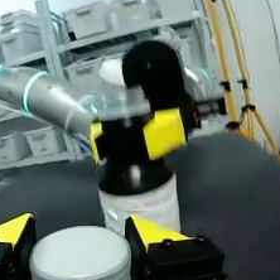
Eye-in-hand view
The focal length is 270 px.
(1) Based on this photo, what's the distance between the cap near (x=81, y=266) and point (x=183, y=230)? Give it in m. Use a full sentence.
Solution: The actual distance between the cap near (x=81, y=266) and point (x=183, y=230) is close to 0.28 meters.
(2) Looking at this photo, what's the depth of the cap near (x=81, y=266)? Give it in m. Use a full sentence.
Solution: Along the camera's viewing axis, the cap near (x=81, y=266) is 0.08 meters out.
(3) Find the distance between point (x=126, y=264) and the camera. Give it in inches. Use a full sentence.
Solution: The camera is separated from point (x=126, y=264) by 3 inches.
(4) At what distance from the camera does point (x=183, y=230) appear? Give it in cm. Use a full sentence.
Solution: In camera coordinates, point (x=183, y=230) has a depth of 34 centimeters.
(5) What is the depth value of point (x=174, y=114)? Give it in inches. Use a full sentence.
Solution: Point (x=174, y=114) appears at a camera distance of 8 inches.
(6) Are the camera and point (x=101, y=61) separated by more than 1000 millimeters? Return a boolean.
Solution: True
